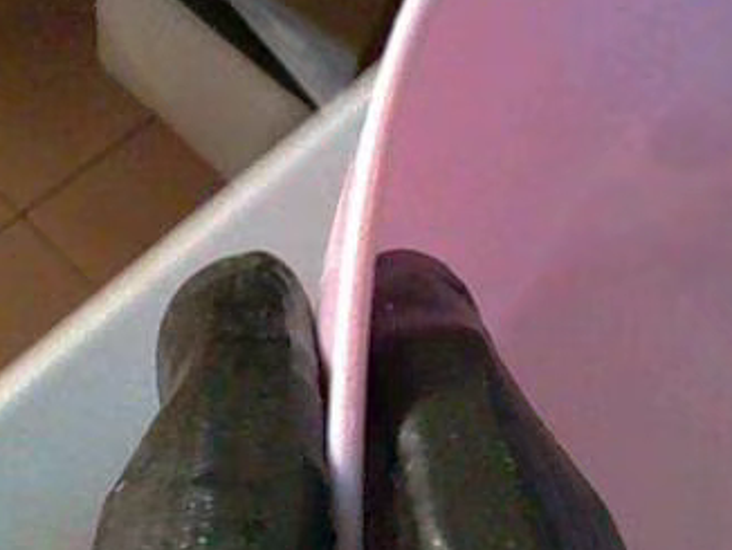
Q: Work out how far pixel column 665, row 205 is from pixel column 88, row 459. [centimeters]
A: roughly 9 cm
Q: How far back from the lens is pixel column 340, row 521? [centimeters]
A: It's roughly 6 cm from the lens.
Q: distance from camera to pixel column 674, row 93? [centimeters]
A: 13 cm or so.
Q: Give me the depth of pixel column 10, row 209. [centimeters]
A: Somewhere near 85 cm.
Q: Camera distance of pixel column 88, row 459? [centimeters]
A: 12 cm.
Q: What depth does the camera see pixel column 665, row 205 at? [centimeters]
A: Depth: 14 cm.
